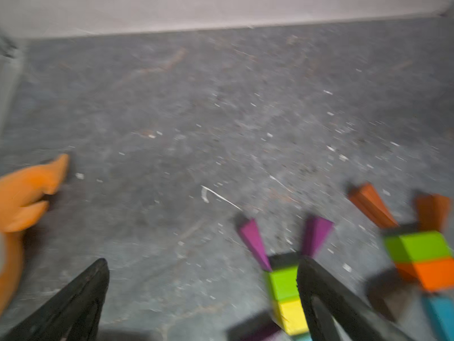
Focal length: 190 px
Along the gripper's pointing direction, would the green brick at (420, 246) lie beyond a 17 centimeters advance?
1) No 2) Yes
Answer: 1)
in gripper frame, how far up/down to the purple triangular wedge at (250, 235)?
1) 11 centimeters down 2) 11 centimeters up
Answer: 1)
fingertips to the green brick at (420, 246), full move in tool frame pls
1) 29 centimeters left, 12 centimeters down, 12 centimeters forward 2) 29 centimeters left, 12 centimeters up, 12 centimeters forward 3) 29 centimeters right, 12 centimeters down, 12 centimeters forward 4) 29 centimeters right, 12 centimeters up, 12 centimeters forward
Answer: 3)
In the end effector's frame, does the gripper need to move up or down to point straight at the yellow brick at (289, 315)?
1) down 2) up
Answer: 1)
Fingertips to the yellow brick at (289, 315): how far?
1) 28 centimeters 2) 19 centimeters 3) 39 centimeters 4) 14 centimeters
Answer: 2)
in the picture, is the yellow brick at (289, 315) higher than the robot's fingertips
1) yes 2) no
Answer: 2)
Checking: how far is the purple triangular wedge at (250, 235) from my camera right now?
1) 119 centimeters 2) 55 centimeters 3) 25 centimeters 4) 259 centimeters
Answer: 3)
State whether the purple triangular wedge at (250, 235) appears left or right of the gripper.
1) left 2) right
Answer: 2)
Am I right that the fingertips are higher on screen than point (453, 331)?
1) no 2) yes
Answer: 2)
